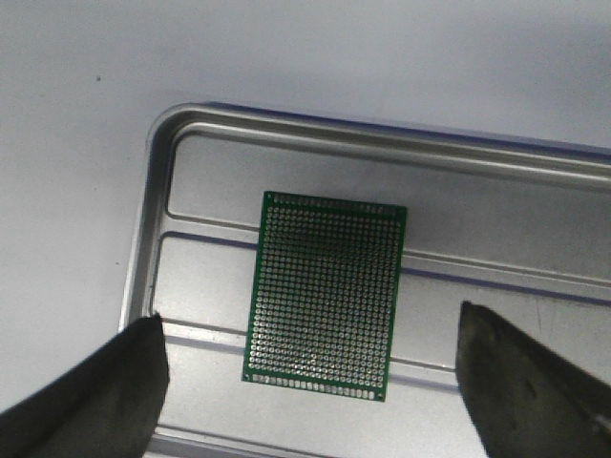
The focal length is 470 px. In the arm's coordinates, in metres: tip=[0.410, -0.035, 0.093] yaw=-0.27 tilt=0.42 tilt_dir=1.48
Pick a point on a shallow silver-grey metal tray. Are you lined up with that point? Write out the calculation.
Shallow silver-grey metal tray: at (287, 134)
Spot straight below the gripper: (328, 305)
Error right in the picture ~ -0.015 m
Error up in the picture ~ 0.073 m
Picture right, in the arm's axes = (cos(yaw), sin(yaw)) = (cos(-0.27), sin(-0.27)) = (0.964, -0.267)
Picture up, in the arm's axes = (-sin(yaw), cos(yaw)) = (0.267, 0.964)
Move = error right * picture right + error up * picture up = -0.015 * (0.964, -0.267) + 0.073 * (0.267, 0.964) = (0.005, 0.074) m
Target = tip + move = (0.410, -0.035) + (0.005, 0.074) = (0.415, 0.039) m
Length of the move = sqrt(0.005**2 + 0.074**2) = 0.074 m
Lined up (within 0.02 m)? 0.074 >= 0.02, so no
